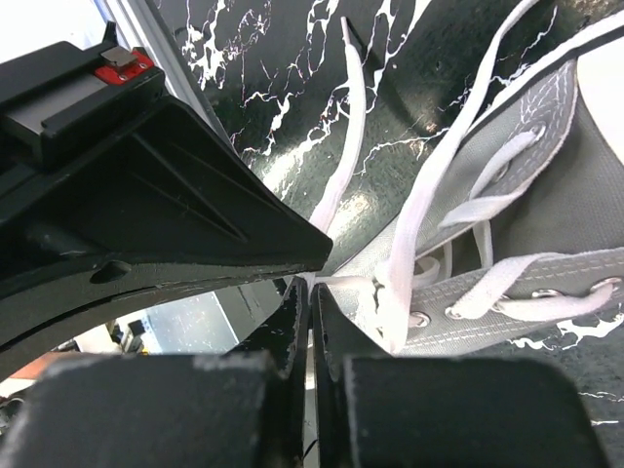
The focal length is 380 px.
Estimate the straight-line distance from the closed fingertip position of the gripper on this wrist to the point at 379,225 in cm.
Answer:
10.2

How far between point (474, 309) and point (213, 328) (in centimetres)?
39.9

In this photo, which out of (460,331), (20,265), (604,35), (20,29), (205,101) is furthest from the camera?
(20,29)

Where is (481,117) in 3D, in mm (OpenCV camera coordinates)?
(68, -49, 155)

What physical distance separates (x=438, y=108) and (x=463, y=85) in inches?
0.64

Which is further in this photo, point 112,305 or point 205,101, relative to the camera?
point 205,101

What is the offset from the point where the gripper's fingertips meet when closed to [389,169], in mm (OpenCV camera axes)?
(44, -59, 72)

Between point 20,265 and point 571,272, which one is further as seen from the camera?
point 571,272

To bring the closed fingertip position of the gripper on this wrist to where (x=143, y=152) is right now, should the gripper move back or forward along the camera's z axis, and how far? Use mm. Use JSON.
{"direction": "back", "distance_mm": 28}

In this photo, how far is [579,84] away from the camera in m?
0.115

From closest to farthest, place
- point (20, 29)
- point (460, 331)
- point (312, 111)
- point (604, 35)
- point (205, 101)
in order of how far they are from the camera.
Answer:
1. point (604, 35)
2. point (460, 331)
3. point (312, 111)
4. point (205, 101)
5. point (20, 29)

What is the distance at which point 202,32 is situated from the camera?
32.3 cm

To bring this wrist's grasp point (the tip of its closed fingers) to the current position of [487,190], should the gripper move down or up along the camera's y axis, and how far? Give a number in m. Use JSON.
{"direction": "up", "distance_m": 0.036}

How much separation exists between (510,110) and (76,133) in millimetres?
141

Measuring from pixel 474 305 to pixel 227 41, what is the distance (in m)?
0.274

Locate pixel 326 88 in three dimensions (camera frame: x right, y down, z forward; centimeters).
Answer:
(0.6, -9.4, 23.9)

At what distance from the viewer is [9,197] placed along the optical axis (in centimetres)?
8.9

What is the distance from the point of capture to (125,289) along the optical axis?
0.111 meters

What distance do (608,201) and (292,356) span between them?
4.07 inches

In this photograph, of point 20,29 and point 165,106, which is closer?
point 165,106

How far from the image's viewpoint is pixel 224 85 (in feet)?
1.050

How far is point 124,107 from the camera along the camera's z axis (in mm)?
112

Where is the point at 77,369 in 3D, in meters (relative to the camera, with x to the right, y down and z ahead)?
(-0.021, 0.012, 0.034)

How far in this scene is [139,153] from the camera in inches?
4.76

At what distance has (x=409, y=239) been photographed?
0.146 meters

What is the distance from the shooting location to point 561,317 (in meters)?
0.124

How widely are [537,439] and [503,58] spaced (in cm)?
17.3
